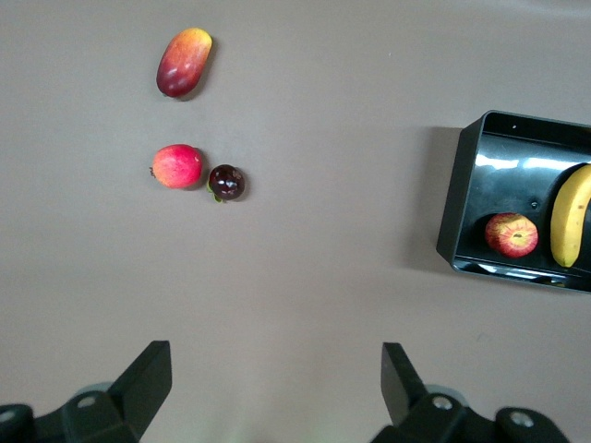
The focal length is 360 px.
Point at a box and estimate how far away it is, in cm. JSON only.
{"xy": [457, 212], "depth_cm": 55.3}
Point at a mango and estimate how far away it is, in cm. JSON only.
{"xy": [185, 63], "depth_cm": 56.9}
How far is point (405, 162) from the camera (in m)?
0.621
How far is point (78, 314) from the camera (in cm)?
68.5
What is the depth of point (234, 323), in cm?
67.1
